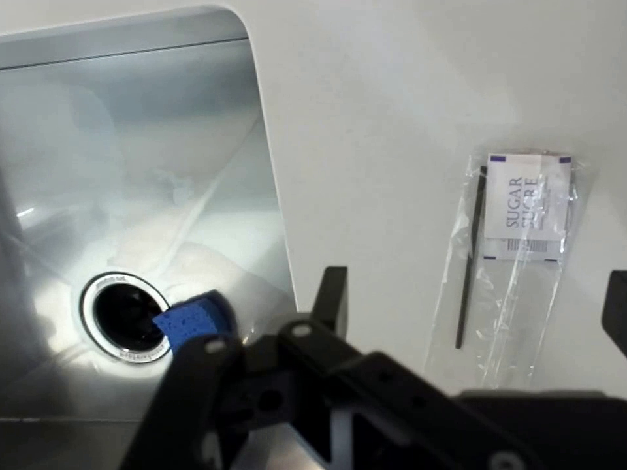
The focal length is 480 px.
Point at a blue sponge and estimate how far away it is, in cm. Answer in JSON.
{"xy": [194, 318], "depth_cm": 52.4}
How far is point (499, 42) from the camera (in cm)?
25.3
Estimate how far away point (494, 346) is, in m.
0.310
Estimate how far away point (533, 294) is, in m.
0.295
